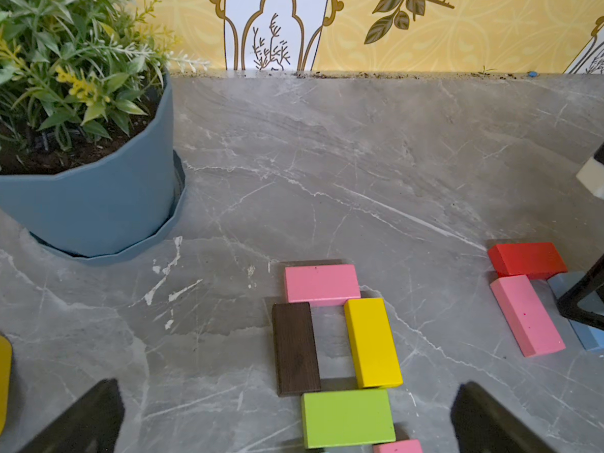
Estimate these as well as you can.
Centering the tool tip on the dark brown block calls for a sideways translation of 1 centimetre right.
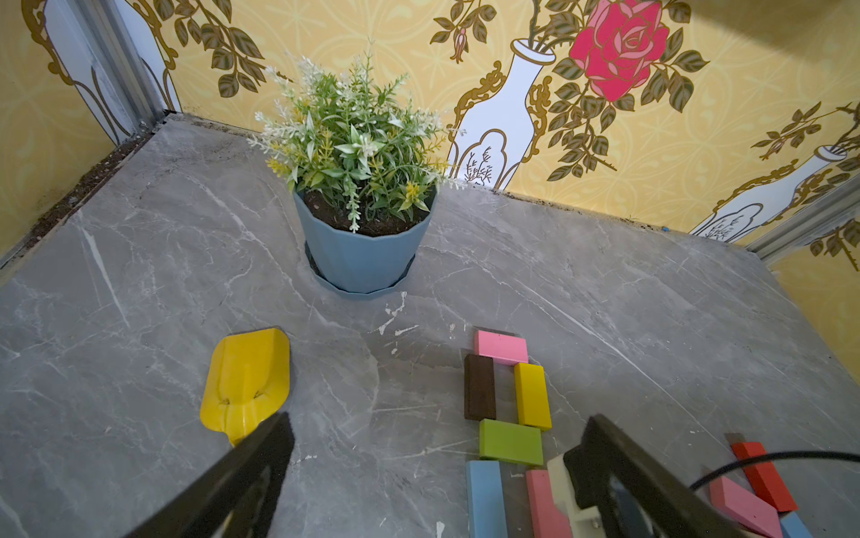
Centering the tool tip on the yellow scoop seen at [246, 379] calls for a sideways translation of 16 centimetres left.
